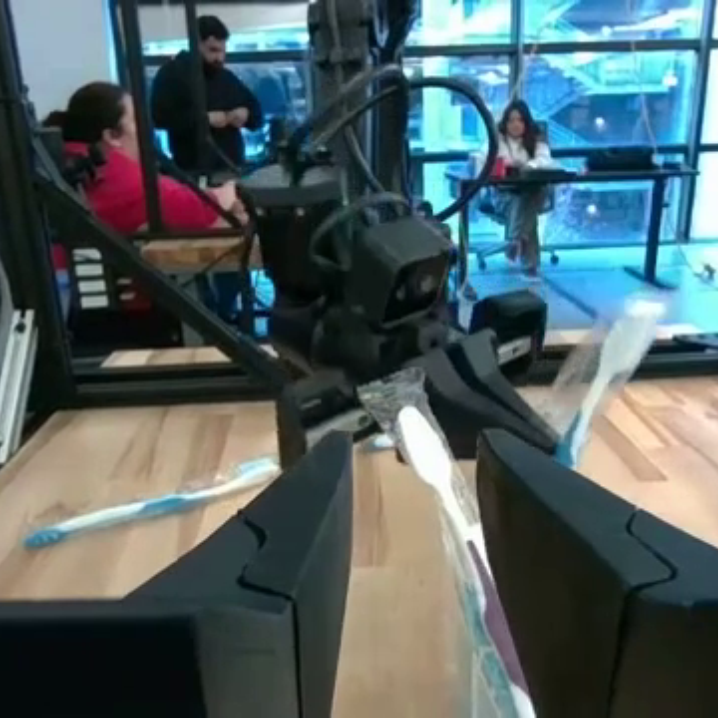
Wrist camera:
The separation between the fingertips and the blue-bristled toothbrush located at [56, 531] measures 42.5cm.
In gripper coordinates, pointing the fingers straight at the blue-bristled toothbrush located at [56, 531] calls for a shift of 22.8cm left and 22.1cm down.
